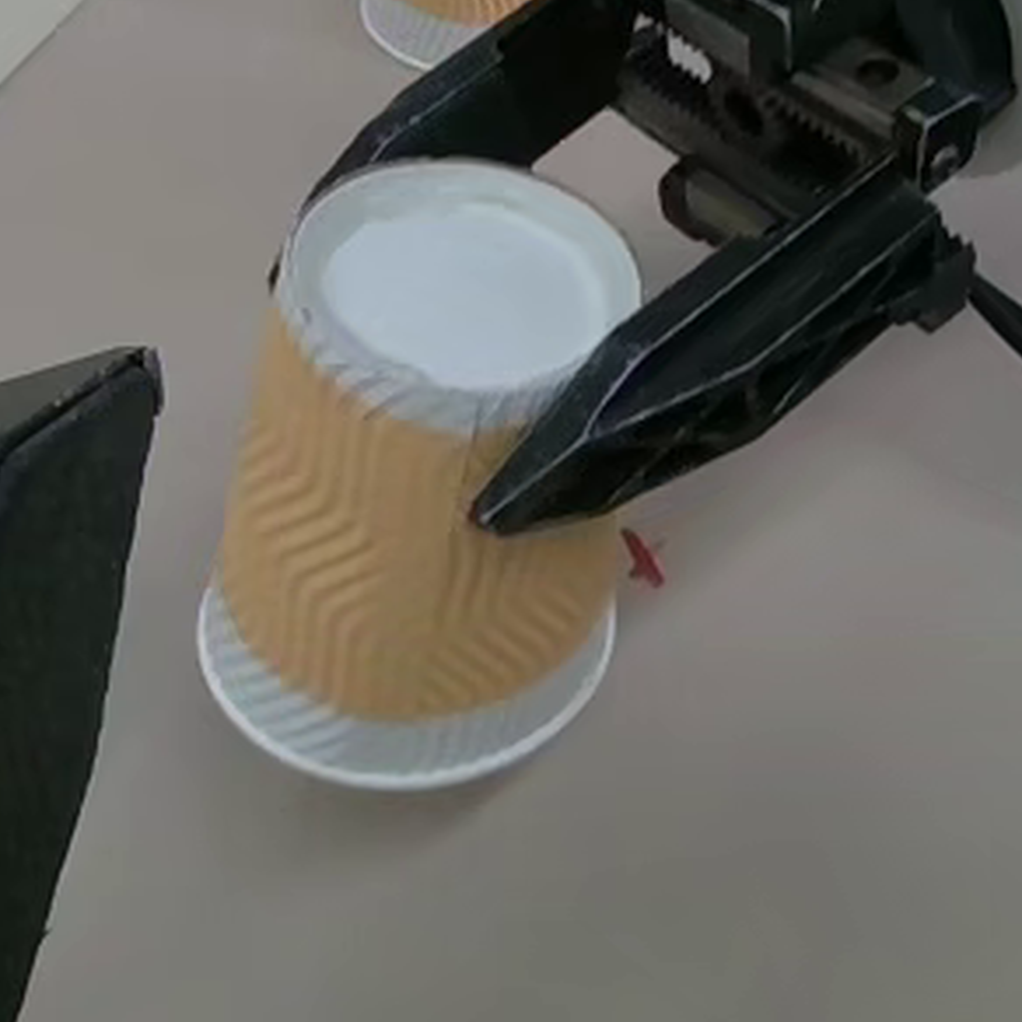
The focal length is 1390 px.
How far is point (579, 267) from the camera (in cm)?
21.5
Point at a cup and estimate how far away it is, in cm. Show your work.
Pixel: (390, 642)
Edges: (370, 785), (510, 170)
Span in pixels = √((510 - 370)² + (785 - 170)²) = 631 px
Real span ≈ 11.1 cm
Distance from the camera = focal length · real span / span in pixels = 1390 · 11.1 / 631 = 24.5 cm
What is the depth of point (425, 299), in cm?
21.1
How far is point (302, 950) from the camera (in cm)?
24.2
